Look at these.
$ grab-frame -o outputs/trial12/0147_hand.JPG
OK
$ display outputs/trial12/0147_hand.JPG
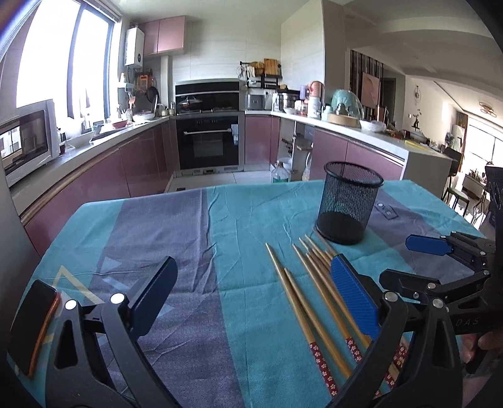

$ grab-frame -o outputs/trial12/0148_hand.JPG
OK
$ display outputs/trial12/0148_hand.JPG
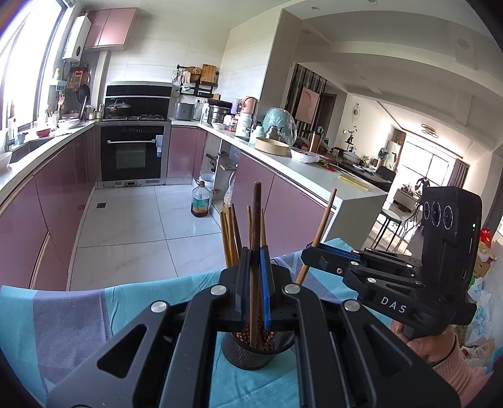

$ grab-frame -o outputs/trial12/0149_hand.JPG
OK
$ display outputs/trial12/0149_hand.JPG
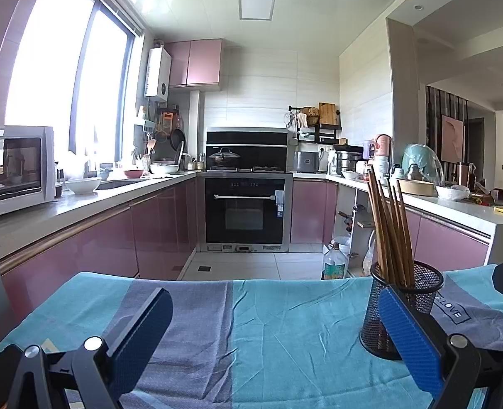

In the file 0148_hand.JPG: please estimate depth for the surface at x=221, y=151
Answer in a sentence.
From where the picture was taken, the surface at x=221, y=151 is about 70.1 inches away.
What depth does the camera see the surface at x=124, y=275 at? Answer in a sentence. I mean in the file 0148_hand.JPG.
From where the picture was taken, the surface at x=124, y=275 is about 39.9 inches away.
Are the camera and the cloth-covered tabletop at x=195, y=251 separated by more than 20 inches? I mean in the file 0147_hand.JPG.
No.
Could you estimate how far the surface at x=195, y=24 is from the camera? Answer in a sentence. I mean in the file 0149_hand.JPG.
Measured from the camera, the surface at x=195, y=24 is 81.9 inches away.
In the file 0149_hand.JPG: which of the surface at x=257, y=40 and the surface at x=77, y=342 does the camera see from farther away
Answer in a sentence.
Seen from the camera, of the surface at x=257, y=40 and the surface at x=77, y=342 the further one is the surface at x=257, y=40.
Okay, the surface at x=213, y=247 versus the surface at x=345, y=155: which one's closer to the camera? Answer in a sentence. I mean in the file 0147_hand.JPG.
Weighing the surface at x=213, y=247 against the surface at x=345, y=155 for camera distance, the nearer is the surface at x=213, y=247.
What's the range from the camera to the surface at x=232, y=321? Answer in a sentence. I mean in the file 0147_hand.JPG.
Seen from the camera, the surface at x=232, y=321 lies at a depth of 6.0 inches.
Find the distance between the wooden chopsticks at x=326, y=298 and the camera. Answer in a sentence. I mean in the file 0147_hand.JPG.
Relative to the camera, the wooden chopsticks at x=326, y=298 sit at a depth of 6.8 inches.
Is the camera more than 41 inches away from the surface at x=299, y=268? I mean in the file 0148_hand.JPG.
No.
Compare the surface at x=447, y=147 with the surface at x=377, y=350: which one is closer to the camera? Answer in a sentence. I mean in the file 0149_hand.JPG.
Looking at the surface at x=447, y=147 and the surface at x=377, y=350, what sits nearer the lens is the surface at x=377, y=350.
